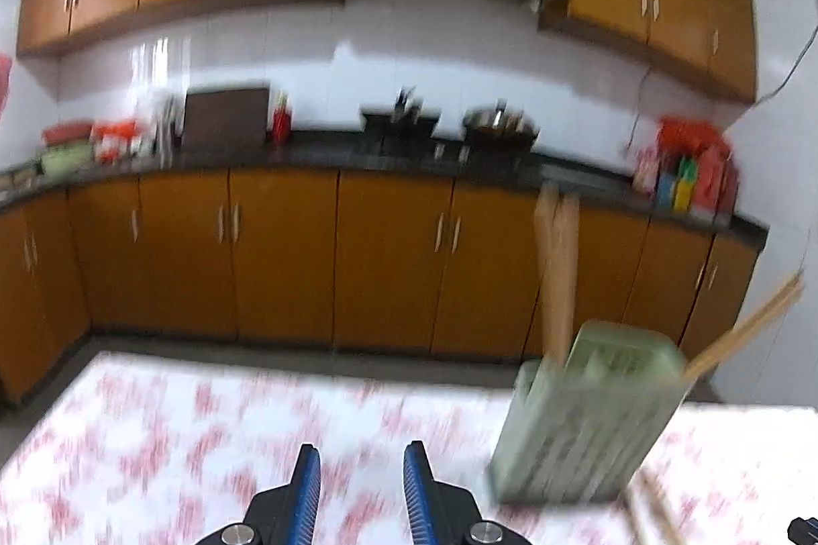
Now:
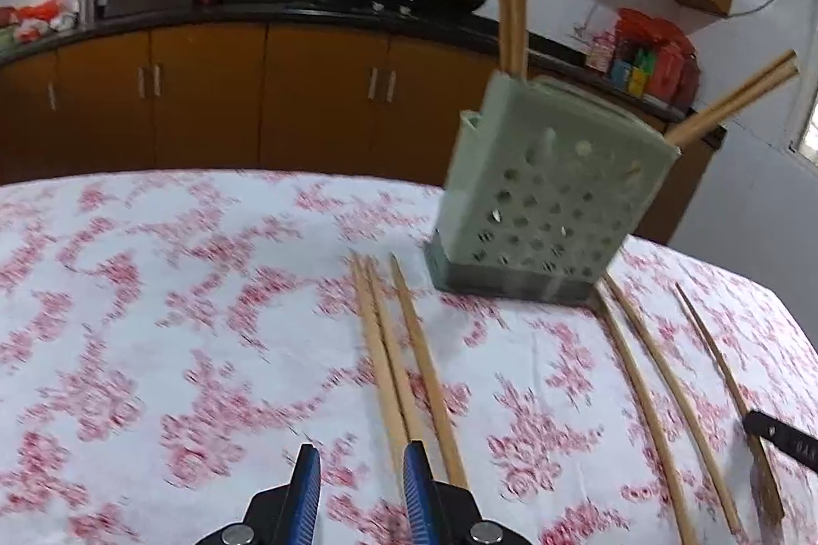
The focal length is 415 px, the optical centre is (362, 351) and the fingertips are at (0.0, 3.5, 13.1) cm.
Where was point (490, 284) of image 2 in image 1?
[538, 498]
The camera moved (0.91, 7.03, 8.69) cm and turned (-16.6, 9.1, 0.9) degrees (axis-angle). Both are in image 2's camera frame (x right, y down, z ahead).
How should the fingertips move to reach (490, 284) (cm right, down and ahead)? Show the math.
In image 1: (538, 498)
Lens distortion: too large to triangulate
Depth: about 26.2 cm
Right of the camera: about 8.5 cm
Down from the camera: about -4.5 cm
Offset = (right, down, depth) - fingertips = (8.5, -4.5, 26.2) - (0.0, 3.5, 13.1) = (8.5, -8.0, 13.1) cm
Between the fingers? no
